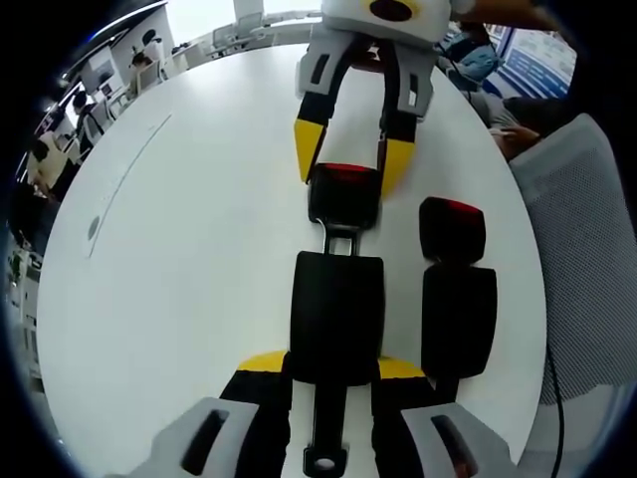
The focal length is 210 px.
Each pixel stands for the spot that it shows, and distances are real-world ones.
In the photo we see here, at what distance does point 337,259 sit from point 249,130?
201 mm

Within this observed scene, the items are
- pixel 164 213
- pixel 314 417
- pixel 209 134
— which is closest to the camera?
pixel 314 417

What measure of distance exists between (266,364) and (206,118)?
33.4 centimetres

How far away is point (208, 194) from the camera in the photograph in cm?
17.7

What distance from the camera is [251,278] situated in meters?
0.15

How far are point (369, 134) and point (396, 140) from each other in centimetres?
8.4

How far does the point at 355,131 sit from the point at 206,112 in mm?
246

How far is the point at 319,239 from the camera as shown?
6.25 inches

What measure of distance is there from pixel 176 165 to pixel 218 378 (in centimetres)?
24.0

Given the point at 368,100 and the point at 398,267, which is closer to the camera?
the point at 398,267

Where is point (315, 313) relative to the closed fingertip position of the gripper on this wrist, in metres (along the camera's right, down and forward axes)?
(-0.010, -0.027, -0.004)

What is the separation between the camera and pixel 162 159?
20.4 centimetres

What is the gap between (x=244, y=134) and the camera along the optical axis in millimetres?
207

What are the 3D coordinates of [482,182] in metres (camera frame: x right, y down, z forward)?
(0.179, -0.083, 0.183)

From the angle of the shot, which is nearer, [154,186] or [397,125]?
[397,125]

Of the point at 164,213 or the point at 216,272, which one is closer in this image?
the point at 216,272

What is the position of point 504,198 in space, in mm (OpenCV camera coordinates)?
(210, -67, 177)

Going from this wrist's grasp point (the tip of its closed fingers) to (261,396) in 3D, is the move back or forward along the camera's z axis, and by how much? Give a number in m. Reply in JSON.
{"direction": "back", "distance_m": 0.048}

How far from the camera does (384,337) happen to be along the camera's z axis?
5.26 inches

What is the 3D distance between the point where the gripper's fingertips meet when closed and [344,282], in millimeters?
44

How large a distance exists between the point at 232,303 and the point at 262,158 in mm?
141

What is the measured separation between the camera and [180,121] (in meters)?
0.24

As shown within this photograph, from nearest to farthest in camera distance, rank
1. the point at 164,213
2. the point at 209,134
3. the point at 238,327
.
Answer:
the point at 238,327, the point at 164,213, the point at 209,134

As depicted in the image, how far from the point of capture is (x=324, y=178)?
0.476 ft

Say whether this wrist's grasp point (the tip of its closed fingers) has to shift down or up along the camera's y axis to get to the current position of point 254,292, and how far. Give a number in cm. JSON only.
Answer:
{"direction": "up", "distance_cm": 3.1}

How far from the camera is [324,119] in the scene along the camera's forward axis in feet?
0.42

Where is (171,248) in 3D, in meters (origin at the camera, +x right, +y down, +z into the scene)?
(-0.144, -0.006, 0.158)
